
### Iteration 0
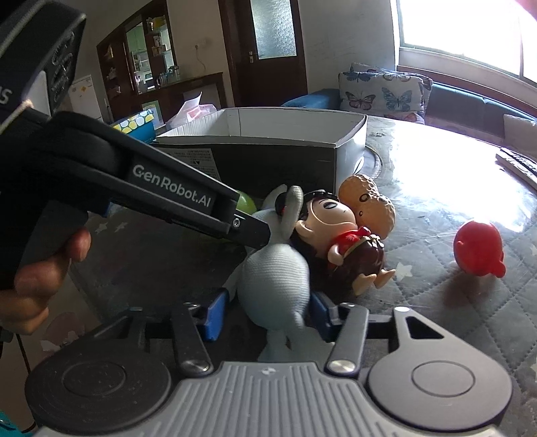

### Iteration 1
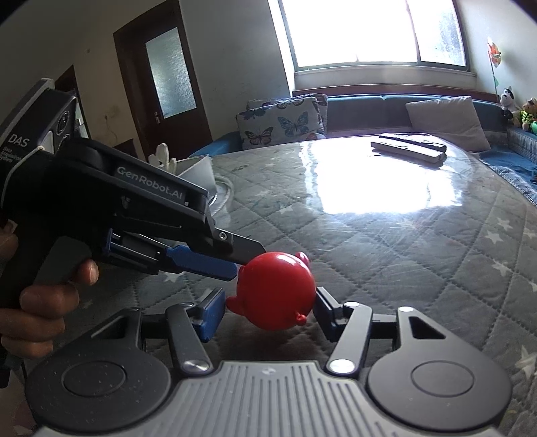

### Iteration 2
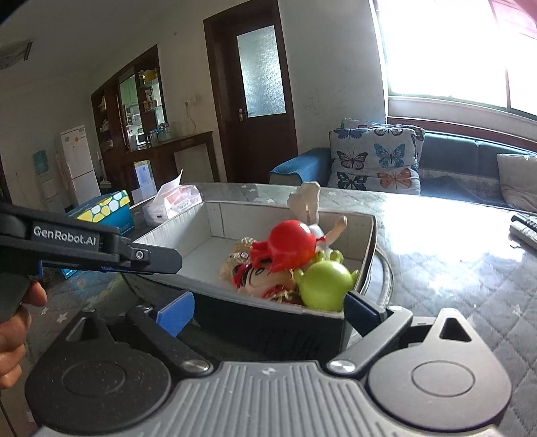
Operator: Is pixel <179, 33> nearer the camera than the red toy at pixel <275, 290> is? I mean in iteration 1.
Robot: No.
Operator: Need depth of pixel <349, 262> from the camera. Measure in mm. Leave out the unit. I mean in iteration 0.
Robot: 158
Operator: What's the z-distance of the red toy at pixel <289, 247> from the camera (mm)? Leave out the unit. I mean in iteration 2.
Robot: 234
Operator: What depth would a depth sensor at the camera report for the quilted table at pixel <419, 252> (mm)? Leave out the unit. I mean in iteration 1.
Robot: 188
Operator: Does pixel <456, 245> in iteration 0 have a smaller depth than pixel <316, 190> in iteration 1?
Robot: Yes.
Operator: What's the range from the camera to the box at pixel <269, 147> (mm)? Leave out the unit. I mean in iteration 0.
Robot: 245
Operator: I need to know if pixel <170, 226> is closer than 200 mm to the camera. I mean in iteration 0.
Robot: No.
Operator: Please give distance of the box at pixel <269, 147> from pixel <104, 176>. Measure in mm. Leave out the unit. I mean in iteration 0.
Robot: 199
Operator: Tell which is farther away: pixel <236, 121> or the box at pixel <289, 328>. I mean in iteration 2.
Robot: pixel <236, 121>
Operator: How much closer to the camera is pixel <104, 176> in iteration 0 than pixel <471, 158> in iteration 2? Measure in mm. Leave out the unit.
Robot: 1192
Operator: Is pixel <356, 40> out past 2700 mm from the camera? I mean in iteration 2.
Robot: No.
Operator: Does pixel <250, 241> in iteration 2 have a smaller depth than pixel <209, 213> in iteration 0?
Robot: No.
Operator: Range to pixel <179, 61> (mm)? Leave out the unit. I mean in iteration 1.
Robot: 2024
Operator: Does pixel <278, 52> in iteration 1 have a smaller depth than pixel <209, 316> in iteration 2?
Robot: No.
